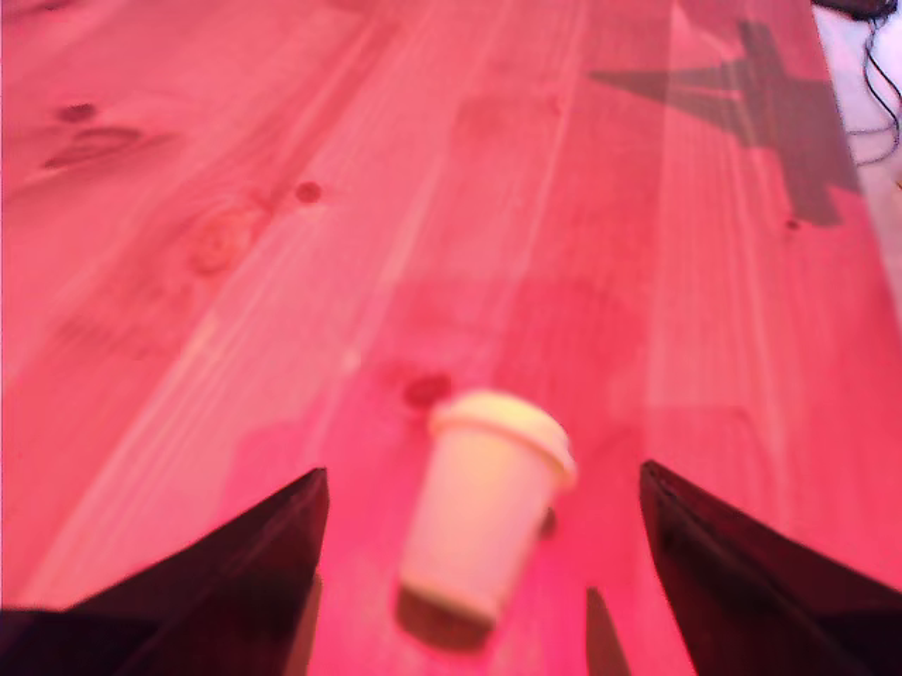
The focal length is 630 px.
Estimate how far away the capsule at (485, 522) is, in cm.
14.5
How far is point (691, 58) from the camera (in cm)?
33.6
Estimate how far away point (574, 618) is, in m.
0.150
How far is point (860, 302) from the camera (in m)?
0.227
